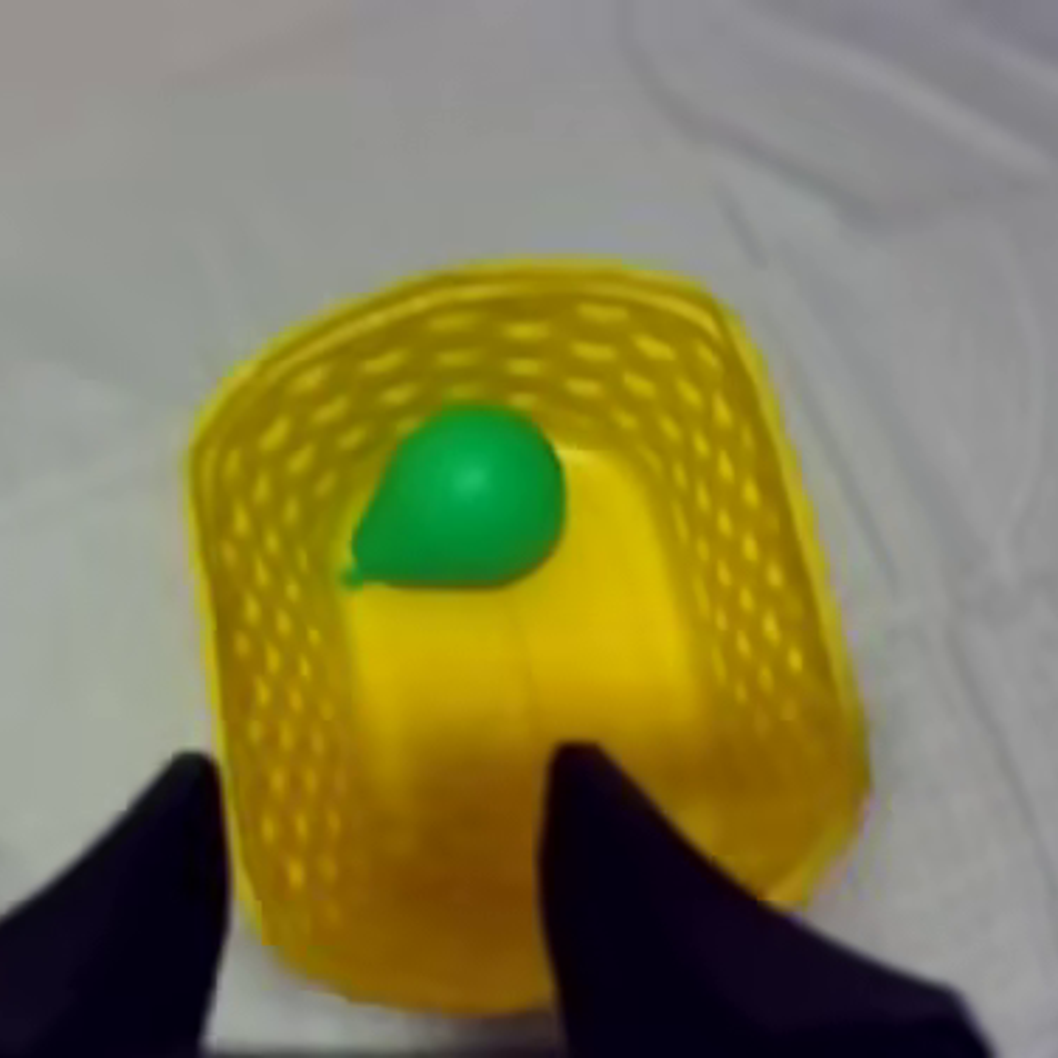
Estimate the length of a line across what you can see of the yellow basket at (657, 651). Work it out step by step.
Actual size ≈ 17.8 cm
Opposite edges: (218, 707), (816, 557)
Size in the image = √((816 - 218)² + (707 - 557)²) = 617 px
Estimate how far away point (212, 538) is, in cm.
33.0
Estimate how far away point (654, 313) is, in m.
0.341
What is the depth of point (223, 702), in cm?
30.6
